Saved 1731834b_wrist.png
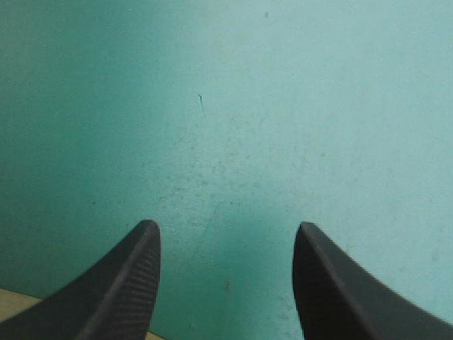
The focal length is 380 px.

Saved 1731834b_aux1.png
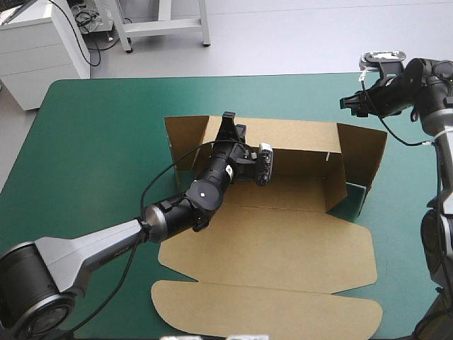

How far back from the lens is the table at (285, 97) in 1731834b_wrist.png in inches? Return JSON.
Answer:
{"result_in": 11.7}
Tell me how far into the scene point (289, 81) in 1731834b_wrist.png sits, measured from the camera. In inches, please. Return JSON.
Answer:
{"result_in": 11.7}
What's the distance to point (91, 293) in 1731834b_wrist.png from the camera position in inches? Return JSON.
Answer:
{"result_in": 3.1}
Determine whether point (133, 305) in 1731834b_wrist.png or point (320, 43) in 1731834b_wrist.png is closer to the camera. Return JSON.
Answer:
{"result": "point (133, 305) in 1731834b_wrist.png"}
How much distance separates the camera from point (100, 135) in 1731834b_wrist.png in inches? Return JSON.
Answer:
{"result_in": 11.9}
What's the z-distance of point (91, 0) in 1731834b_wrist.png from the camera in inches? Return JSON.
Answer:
{"result_in": 12.4}
